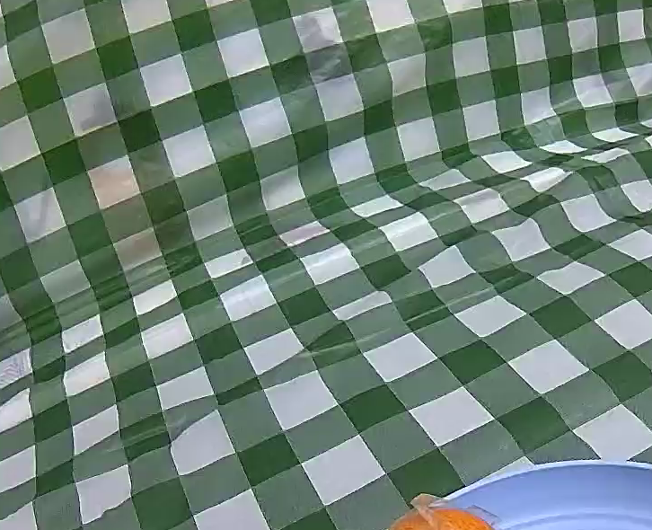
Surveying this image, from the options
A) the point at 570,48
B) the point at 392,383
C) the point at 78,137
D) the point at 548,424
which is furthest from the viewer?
the point at 570,48

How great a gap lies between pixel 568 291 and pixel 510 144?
0.746 feet

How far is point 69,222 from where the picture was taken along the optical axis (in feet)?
1.590

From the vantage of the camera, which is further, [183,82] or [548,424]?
[183,82]

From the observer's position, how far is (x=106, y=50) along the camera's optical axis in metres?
0.461

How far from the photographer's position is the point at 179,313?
46.5 cm

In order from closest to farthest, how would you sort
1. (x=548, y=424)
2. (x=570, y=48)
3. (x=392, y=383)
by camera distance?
(x=548, y=424)
(x=392, y=383)
(x=570, y=48)

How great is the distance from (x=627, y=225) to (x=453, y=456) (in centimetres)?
24.1

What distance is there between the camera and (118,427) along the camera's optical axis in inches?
15.03

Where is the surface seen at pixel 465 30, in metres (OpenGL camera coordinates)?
(0.111, 0.204, -0.542)

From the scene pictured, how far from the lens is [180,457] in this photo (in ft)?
1.139

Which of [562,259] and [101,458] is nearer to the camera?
[101,458]

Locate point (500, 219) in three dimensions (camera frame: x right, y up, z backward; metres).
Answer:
(0.125, 0.035, -0.474)

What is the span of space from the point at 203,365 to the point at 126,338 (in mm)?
80

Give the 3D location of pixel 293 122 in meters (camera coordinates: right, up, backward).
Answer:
(-0.028, 0.113, -0.521)

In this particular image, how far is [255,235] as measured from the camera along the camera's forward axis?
53.3 centimetres

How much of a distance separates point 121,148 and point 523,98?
348mm

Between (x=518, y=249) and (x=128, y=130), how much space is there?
0.298 metres

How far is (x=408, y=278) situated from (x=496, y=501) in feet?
0.665

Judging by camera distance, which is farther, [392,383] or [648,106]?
[648,106]

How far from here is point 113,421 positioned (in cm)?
38.8

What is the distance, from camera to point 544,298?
392 millimetres

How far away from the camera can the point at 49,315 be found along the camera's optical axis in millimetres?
491
